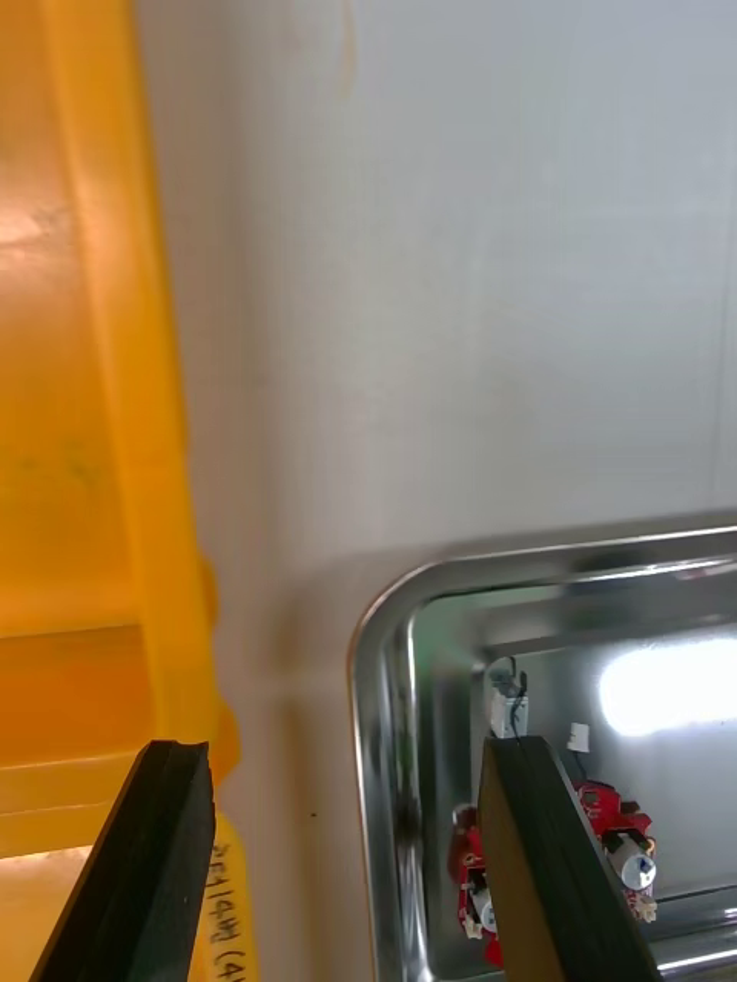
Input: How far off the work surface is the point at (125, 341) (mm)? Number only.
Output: 69
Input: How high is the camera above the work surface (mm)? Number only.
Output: 212
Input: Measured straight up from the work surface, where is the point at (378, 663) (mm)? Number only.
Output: 31
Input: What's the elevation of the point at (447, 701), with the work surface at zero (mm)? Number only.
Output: 0
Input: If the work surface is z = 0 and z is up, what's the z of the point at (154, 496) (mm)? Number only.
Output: 69
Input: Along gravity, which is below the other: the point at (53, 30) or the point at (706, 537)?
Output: point at (706, 537)
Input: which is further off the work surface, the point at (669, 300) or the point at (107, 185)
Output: point at (107, 185)
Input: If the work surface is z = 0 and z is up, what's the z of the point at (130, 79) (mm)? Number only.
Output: 68
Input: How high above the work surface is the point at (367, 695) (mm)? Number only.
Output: 31
